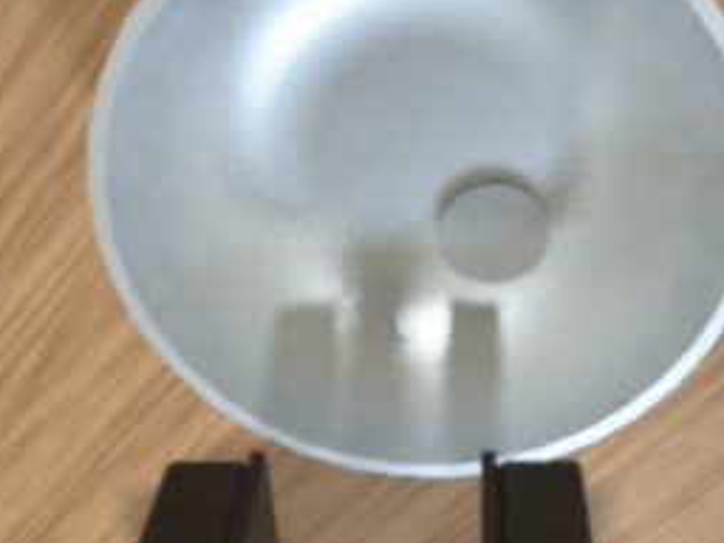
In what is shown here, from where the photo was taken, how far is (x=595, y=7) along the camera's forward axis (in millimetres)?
179

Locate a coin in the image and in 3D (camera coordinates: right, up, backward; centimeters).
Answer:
(493, 230), at (2.7, 0.8, -20.8)

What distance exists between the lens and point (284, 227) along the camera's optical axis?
0.213 meters

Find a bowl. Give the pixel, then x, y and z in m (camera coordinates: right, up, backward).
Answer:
[397, 100], at (0.007, 0.033, -0.198)

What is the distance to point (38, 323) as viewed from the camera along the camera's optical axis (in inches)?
9.30

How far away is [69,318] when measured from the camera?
0.235 metres

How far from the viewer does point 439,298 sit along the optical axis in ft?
0.719
